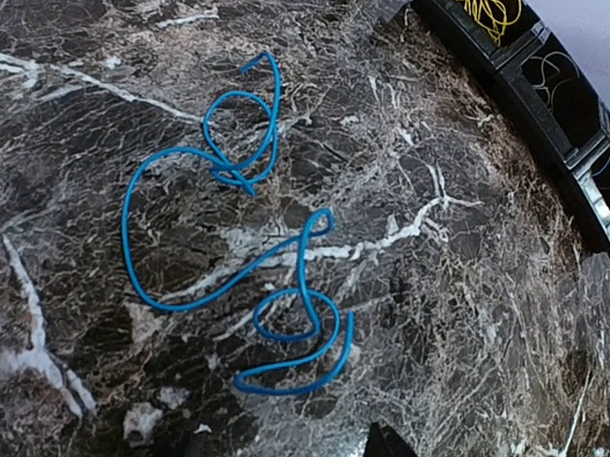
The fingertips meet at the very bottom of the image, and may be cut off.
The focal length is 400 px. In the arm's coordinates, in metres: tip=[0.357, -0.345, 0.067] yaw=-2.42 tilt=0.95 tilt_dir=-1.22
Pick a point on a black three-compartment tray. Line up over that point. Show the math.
Black three-compartment tray: pixel (541, 89)
Where the gripper would land: (223, 439)
Offset right in the picture ≈ 0.300 m
Offset up in the picture ≈ 0.282 m
Picture right, in the arm's axes = (cos(yaw), sin(yaw)) = (cos(-2.42), sin(-2.42)) = (-0.751, -0.661)
Picture up, in the arm's axes = (-sin(yaw), cos(yaw)) = (0.661, -0.751)
Move = offset right * picture right + offset up * picture up = 0.300 * (-0.751, -0.661) + 0.282 * (0.661, -0.751) = (-0.039, -0.410) m
Target = tip + move = (0.357, -0.345) + (-0.039, -0.410) = (0.318, -0.755) m
Distance to move = sqrt((-0.039)^2 + (-0.410)^2) = 0.412 m
Lined up before the move (within 0.02 m)? 0.412 >= 0.02, so no
